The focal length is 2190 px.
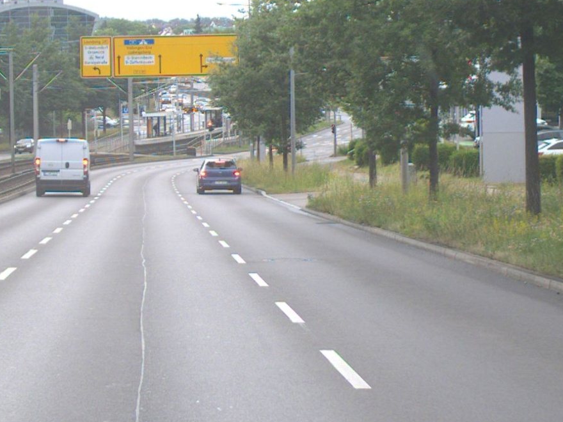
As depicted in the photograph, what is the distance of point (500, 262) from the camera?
30991 millimetres

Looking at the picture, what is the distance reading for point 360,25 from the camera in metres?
49.1

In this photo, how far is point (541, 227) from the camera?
32882mm

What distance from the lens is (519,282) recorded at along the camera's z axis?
27.0 metres

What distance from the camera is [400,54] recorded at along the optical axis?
2172 inches

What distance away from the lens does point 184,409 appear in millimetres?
13428
